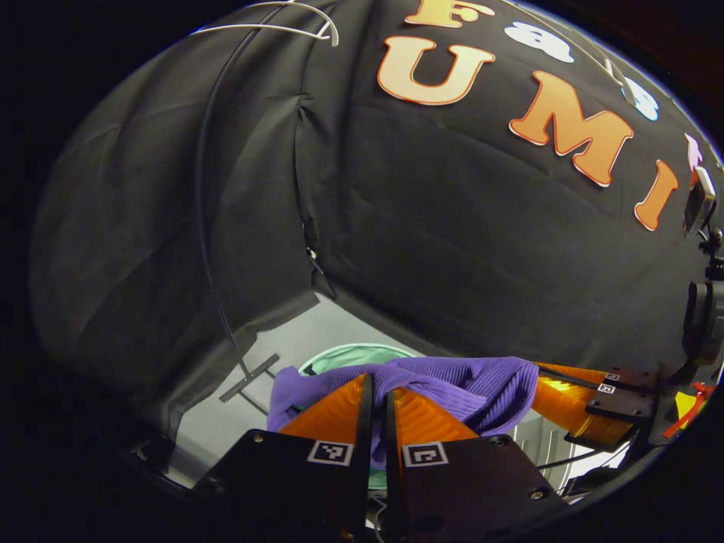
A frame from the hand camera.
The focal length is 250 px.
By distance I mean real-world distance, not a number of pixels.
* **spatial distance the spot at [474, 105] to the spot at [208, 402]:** 1230 mm
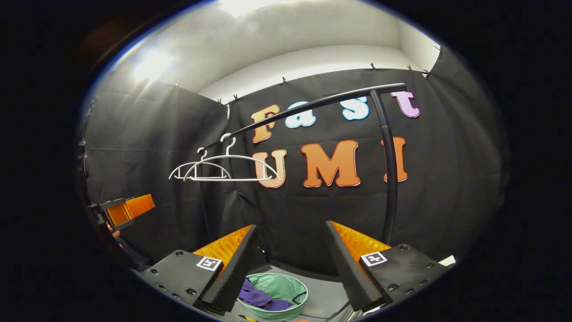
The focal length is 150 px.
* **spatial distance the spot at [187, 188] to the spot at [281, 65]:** 2185 mm
